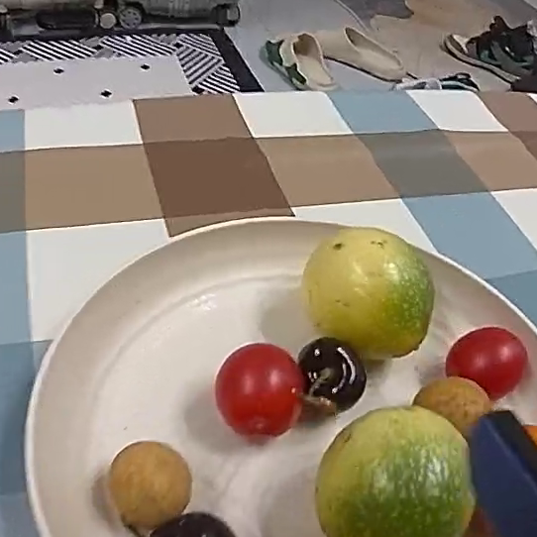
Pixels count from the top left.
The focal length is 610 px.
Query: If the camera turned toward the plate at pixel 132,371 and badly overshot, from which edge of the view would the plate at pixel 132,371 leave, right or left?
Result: right
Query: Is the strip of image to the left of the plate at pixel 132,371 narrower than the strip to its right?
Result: yes
